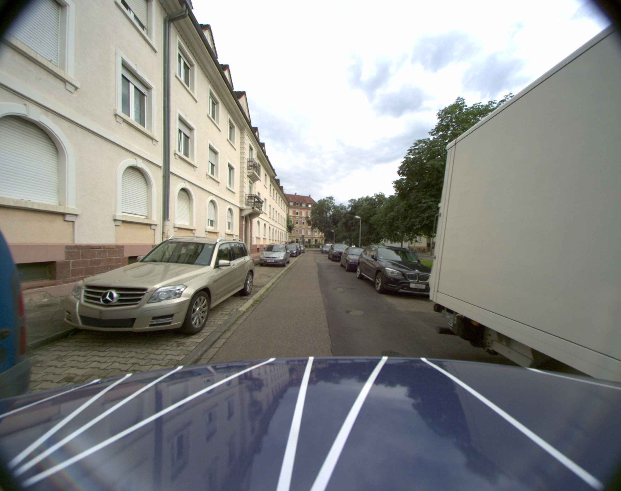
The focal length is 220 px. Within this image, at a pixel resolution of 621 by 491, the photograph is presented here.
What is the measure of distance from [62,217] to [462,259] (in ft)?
25.4

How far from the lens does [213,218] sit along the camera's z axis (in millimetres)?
12678

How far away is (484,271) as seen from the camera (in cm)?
218

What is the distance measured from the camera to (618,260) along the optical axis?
125 centimetres

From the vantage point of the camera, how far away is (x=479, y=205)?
7.69 ft

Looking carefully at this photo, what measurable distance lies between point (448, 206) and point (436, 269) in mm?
860

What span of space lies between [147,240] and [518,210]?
9405 millimetres

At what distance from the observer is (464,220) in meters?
2.57

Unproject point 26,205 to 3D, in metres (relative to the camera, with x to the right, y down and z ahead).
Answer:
(-5.79, -0.86, 4.43)

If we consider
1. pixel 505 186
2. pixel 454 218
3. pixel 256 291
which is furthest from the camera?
pixel 256 291

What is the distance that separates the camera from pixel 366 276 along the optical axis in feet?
26.8

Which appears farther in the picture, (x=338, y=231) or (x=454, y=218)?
(x=338, y=231)

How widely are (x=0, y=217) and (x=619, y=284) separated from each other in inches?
313

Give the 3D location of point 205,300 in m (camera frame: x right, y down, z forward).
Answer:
(-1.90, 0.94, 3.91)

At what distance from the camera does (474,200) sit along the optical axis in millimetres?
2404

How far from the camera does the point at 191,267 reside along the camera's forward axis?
15.2 feet

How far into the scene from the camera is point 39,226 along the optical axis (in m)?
4.58

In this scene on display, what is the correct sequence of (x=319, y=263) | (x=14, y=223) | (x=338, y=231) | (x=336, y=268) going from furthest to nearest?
1. (x=338, y=231)
2. (x=319, y=263)
3. (x=336, y=268)
4. (x=14, y=223)

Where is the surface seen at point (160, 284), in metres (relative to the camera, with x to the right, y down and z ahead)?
(-2.42, 0.58, 3.50)

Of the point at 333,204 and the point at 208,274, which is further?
the point at 333,204

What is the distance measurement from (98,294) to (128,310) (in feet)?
1.60

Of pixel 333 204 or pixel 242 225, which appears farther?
pixel 333 204

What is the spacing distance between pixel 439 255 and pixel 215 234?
12.1m
